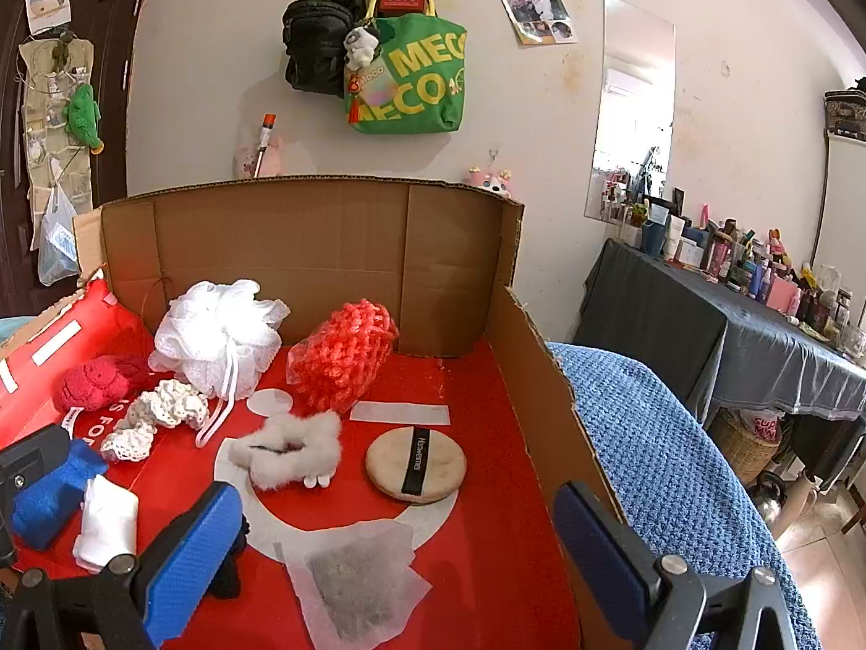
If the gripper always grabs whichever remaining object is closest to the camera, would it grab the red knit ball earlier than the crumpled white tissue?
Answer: no
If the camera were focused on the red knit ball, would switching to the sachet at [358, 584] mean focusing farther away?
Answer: no
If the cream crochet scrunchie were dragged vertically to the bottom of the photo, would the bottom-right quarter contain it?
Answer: no
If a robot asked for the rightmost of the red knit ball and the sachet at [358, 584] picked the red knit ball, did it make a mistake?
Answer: yes
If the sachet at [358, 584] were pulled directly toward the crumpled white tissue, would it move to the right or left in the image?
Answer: left
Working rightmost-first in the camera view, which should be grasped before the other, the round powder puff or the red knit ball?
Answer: the round powder puff
